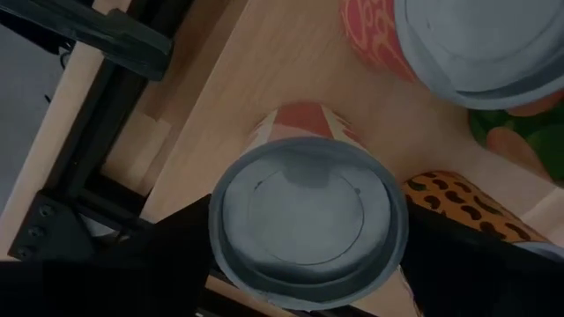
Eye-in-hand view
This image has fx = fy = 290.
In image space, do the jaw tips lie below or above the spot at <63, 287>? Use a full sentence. The jaw tips appear above the spot at <63, 287> in the frame.
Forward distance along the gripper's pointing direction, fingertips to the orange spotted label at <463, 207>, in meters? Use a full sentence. Looking down the gripper's axis, the fingertips are behind the orange spotted label at <463, 207> by 0.016 meters.
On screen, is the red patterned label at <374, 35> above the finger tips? Yes.
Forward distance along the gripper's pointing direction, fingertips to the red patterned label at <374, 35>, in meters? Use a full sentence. Looking down the gripper's axis, the fingertips are behind the red patterned label at <374, 35> by 0.010 meters.
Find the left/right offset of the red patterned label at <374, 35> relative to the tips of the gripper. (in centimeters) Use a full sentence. The off-center distance of the red patterned label at <374, 35> from the gripper centerline is 2.1 centimeters right.
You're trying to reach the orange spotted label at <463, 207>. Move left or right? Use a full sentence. From the hand's current position, the orange spotted label at <463, 207> is to the right.
